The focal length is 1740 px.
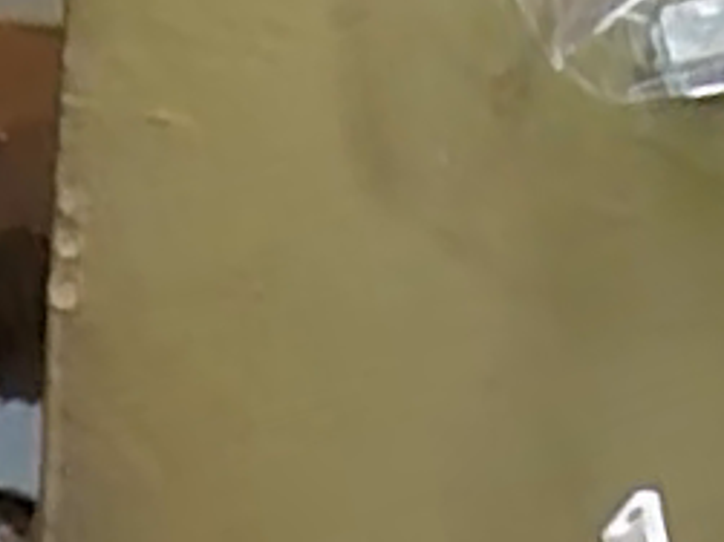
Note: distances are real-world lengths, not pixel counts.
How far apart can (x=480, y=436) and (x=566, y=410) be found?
0.80 inches

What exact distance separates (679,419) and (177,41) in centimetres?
15.2

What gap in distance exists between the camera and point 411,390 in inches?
14.32

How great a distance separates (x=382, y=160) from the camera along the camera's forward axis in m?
0.41

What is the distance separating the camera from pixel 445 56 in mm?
425

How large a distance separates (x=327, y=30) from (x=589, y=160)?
2.95 inches

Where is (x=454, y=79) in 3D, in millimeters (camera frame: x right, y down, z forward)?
(22, -46, 420)

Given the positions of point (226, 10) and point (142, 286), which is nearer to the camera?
point (142, 286)

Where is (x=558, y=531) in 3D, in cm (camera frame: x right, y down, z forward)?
(3.9, 5.2, 34.4)

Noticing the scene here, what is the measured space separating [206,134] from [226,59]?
2.3 centimetres

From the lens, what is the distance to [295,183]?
1.311 ft

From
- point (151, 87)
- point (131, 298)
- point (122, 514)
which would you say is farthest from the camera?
point (151, 87)

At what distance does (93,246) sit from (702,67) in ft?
0.49

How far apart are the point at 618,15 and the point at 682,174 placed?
0.05 metres

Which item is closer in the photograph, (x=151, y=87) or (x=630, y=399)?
(x=630, y=399)

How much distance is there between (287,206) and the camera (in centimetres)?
39.4

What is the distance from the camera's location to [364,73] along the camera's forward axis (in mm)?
423

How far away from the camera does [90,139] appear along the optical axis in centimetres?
40.0

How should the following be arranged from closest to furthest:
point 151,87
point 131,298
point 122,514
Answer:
point 122,514 < point 131,298 < point 151,87

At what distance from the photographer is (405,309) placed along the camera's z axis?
1.244 feet

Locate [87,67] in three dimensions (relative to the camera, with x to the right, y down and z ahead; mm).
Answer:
(-65, -48, 417)

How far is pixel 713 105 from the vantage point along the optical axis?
1.367 feet

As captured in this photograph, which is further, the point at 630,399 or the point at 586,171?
the point at 586,171
